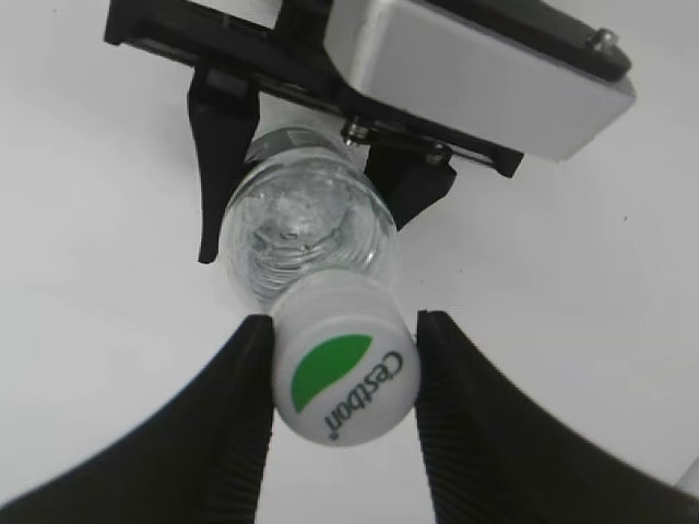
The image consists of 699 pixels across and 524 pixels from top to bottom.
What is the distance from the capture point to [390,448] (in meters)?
0.360

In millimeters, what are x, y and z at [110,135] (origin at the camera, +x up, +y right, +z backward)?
(51, -117, -262)

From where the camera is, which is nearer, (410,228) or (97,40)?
(97,40)

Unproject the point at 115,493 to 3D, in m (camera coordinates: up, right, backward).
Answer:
(-0.028, -0.026, -0.060)

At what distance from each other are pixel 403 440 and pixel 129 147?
0.816ft

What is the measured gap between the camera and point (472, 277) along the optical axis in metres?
0.334

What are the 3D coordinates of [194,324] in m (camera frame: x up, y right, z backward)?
(-0.047, -0.088, -0.302)

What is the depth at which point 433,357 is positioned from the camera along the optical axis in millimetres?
102

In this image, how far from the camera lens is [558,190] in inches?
12.99

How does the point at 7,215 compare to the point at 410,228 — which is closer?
the point at 7,215

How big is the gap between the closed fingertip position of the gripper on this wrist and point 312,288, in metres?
0.017

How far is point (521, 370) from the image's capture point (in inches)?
14.43

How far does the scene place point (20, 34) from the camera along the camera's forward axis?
24.0cm

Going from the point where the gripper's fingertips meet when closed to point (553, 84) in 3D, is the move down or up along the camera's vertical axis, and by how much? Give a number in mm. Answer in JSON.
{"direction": "up", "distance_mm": 62}

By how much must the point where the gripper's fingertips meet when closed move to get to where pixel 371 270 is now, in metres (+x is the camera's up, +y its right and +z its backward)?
(0.016, 0.008, -0.053)

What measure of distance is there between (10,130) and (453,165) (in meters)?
0.224

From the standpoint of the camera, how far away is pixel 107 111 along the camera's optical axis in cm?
25.8

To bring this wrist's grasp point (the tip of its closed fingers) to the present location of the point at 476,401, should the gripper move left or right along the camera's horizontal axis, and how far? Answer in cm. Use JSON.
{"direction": "right", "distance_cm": 2.0}

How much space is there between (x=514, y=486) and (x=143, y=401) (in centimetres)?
29.0

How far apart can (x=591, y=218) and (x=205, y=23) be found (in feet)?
0.866

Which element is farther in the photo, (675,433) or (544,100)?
(675,433)

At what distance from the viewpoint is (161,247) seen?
28.4cm

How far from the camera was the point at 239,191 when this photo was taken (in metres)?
0.178

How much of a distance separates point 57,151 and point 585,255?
0.311m

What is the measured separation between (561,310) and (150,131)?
27.6 centimetres

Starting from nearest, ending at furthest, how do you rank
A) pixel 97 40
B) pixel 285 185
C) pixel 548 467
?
pixel 548 467, pixel 285 185, pixel 97 40

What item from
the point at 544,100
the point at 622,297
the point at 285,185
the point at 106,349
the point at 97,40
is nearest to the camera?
the point at 544,100
